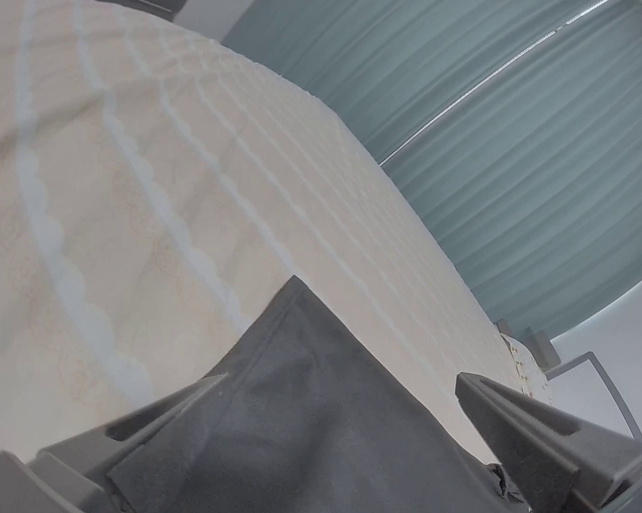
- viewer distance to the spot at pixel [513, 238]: 1202 mm
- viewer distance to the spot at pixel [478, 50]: 948 mm
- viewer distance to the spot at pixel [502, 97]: 990 mm
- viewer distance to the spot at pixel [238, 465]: 94 mm
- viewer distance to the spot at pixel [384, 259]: 398 mm
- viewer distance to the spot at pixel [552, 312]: 1213 mm
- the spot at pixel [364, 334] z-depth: 237 mm
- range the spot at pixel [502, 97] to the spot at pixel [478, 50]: 308 mm
